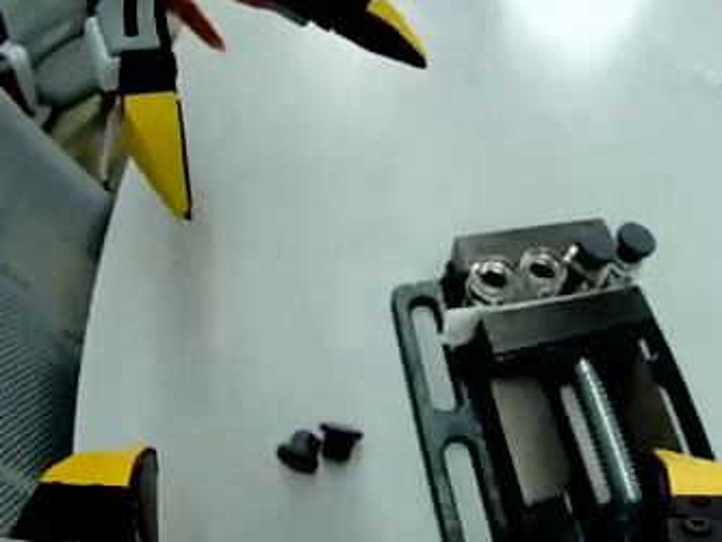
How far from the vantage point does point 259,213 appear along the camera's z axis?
279 millimetres

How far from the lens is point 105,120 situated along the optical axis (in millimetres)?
1508

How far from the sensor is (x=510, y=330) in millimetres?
175

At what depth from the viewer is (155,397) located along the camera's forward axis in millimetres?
211

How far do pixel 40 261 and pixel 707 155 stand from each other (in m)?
0.52

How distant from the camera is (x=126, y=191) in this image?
29.9 centimetres

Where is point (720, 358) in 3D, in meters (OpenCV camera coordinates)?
(0.203, 0.055, 0.201)

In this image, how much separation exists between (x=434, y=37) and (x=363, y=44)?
0.22 metres

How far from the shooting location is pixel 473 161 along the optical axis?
29.9 centimetres

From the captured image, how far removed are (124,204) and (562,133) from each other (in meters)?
0.33

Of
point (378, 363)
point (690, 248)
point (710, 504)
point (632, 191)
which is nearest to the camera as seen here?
point (710, 504)

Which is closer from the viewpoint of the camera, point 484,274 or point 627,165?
point 484,274

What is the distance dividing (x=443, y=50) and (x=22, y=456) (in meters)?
0.46

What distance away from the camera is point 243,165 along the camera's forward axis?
1.008 ft

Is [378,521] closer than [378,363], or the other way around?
[378,521]

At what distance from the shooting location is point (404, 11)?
0.45 metres

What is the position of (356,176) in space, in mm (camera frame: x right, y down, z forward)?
(-3, -61, 295)

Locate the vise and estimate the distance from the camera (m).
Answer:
(506, 428), 0.171 m
